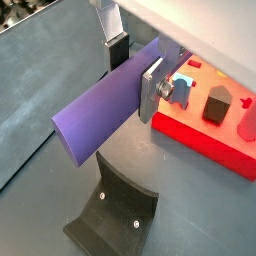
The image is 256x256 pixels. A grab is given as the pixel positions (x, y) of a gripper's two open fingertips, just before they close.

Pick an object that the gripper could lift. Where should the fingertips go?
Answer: [[201, 100], [231, 116]]

